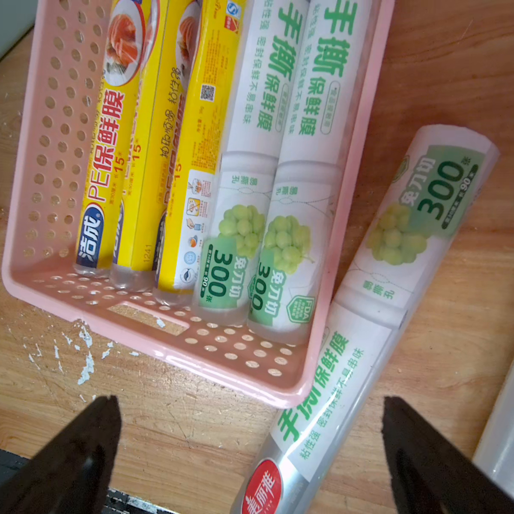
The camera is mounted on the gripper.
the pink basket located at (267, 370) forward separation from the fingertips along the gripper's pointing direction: 6.7 cm
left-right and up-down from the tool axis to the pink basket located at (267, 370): 0.7 cm right / 5.4 cm down
